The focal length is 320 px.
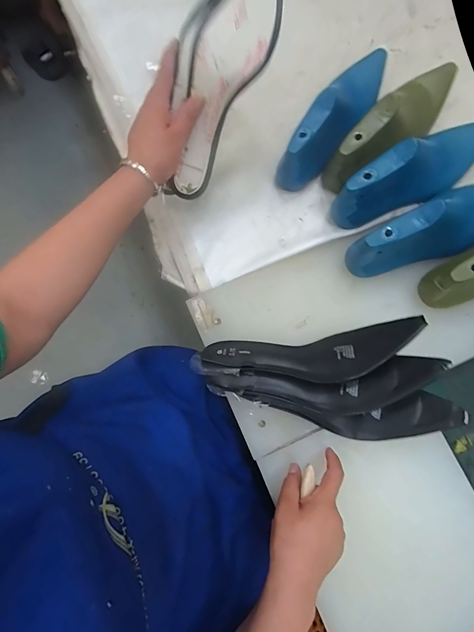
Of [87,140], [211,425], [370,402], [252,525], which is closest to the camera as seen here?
[370,402]

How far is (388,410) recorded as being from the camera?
0.41 meters

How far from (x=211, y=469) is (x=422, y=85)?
27.17 inches

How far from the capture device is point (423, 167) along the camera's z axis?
453 millimetres

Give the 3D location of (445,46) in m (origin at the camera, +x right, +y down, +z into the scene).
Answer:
(0.387, -0.500, 0.599)

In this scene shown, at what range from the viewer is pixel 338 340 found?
448 mm

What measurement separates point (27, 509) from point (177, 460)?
20.4 cm

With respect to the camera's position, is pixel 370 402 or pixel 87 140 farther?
pixel 87 140

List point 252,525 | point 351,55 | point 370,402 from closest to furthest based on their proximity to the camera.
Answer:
point 370,402
point 252,525
point 351,55

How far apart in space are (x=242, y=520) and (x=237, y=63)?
578mm

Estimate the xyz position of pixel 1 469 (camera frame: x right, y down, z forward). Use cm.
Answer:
(-15.6, 10.1, 21.3)

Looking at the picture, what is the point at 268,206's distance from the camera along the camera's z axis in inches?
20.28

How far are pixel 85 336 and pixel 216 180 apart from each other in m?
1.05

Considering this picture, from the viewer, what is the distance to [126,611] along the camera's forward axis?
23.0 centimetres

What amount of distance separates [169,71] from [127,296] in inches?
43.20

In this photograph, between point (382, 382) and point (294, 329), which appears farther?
point (294, 329)

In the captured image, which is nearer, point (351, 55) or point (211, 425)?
point (211, 425)

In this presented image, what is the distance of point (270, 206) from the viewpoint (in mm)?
515

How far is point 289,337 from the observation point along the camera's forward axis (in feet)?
1.54

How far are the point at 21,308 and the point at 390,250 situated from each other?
456mm

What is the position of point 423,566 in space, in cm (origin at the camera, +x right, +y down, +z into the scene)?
(24.5, 32.8, 42.3)

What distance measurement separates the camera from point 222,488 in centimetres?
46.9

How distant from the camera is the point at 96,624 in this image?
207 mm
